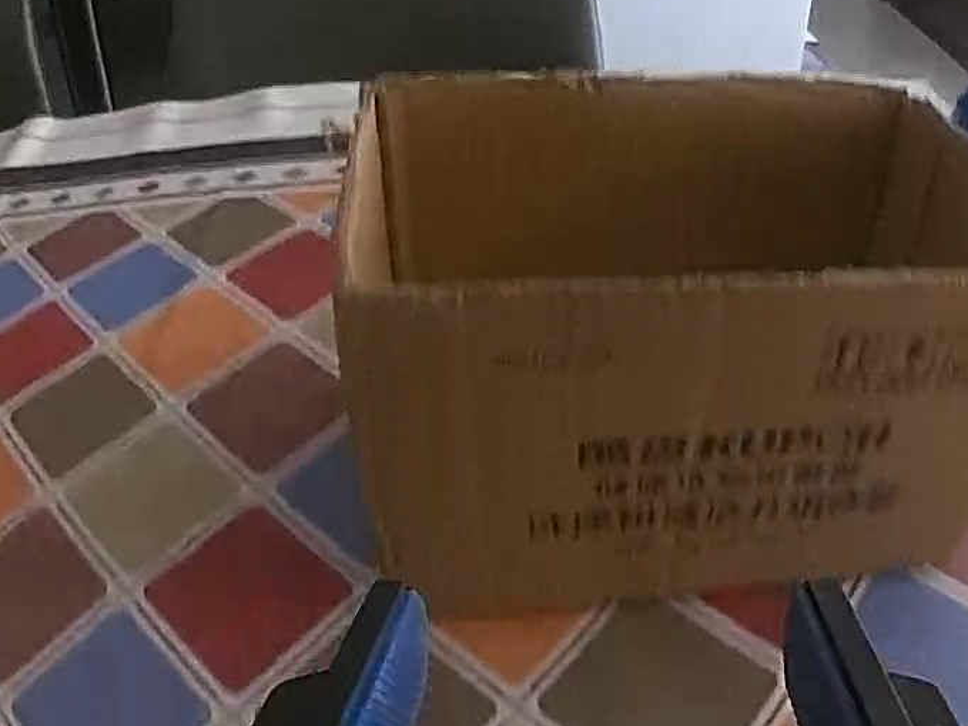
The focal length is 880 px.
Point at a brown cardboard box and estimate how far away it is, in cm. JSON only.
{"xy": [657, 331], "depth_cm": 22.9}
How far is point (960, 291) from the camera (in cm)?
23.4
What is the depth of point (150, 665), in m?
0.285
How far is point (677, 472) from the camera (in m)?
0.269
